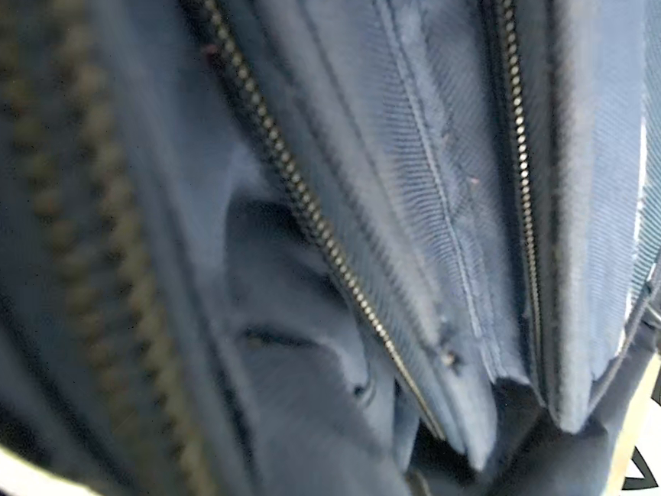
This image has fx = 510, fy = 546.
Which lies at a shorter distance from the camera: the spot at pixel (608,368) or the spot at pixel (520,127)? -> The spot at pixel (520,127).
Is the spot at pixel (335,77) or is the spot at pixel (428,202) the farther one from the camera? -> The spot at pixel (428,202).
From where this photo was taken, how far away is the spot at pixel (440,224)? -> About 0.090 metres.
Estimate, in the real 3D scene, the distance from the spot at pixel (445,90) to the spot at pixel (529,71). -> About 0.013 metres.
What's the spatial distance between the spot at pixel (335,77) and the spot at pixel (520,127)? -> About 0.034 metres.
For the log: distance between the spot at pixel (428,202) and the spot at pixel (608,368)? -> About 0.078 metres.
